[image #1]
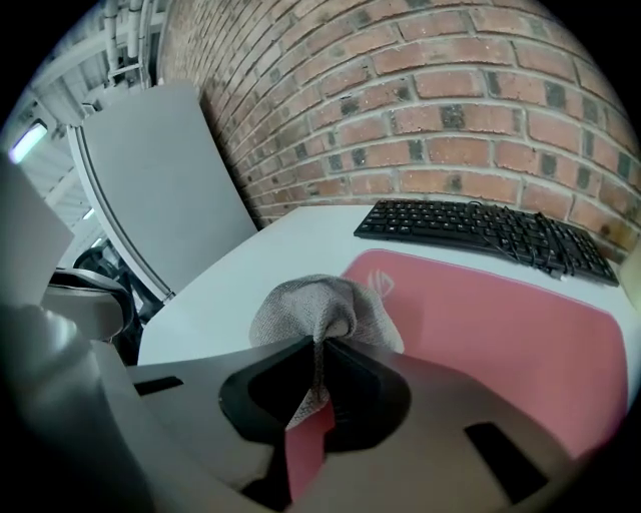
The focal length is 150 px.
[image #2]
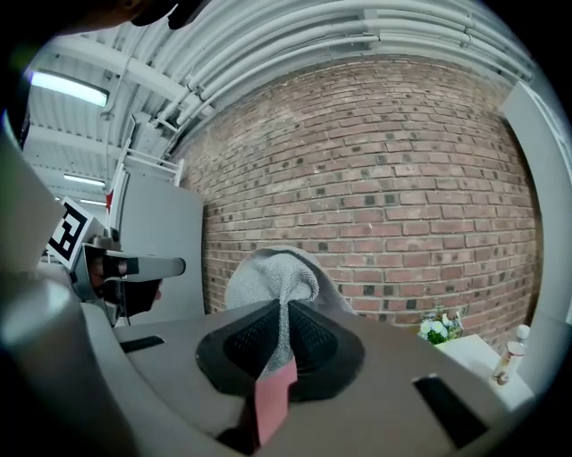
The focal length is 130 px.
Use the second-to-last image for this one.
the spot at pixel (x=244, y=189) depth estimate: 69.3cm
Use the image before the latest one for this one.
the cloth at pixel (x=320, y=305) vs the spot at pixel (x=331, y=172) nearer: the cloth at pixel (x=320, y=305)
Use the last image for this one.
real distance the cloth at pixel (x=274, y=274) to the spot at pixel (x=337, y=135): 70.4cm
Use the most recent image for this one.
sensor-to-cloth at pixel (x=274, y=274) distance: 11.4cm
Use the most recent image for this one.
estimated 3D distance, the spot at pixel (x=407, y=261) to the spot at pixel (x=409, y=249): 4.5cm
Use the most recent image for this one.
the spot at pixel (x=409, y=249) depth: 39.9cm
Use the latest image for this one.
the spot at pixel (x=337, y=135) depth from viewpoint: 53.8cm
